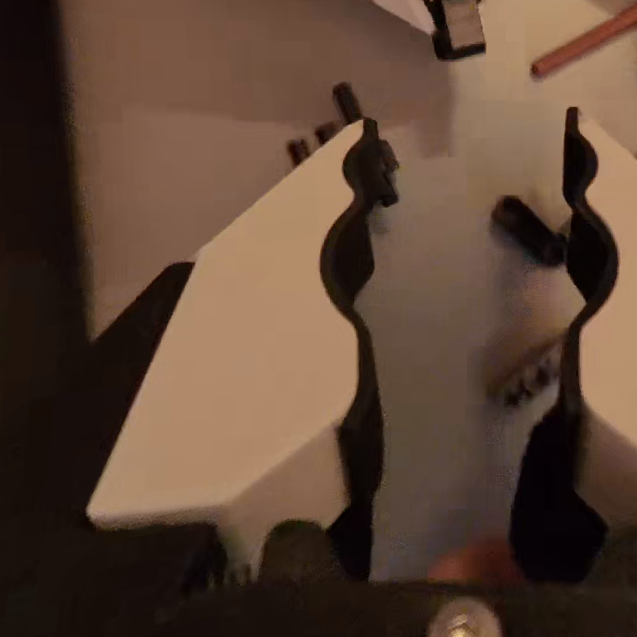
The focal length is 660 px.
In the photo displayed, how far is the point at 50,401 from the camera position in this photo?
84 mm

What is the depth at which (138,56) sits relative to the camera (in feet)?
0.573

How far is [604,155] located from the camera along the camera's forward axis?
104mm

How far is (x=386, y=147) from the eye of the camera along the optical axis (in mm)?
166

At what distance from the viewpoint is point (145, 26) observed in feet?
0.571

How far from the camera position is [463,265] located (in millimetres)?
166

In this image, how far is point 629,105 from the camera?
158 millimetres

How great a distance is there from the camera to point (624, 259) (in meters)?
0.085

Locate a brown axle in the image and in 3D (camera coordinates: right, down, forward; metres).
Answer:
[592, 38], at (0.073, -0.075, 0.153)
